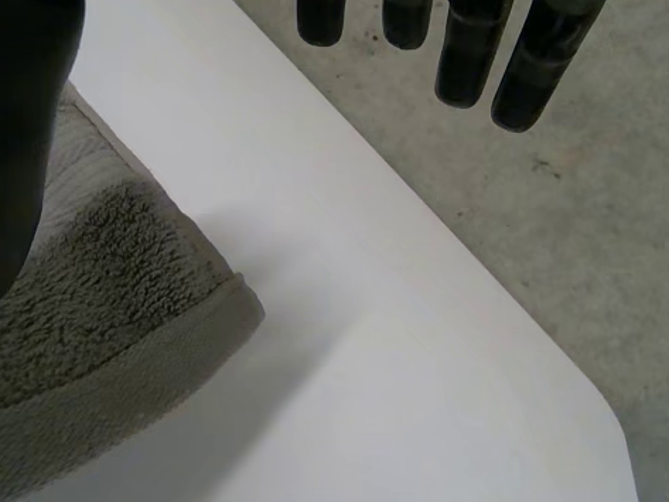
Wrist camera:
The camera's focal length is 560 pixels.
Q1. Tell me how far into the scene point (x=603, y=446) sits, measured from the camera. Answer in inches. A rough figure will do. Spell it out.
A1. nineteen inches

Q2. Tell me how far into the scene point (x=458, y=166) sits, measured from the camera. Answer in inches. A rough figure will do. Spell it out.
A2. twenty-two inches

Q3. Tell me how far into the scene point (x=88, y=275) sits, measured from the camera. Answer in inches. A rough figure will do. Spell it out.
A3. six inches

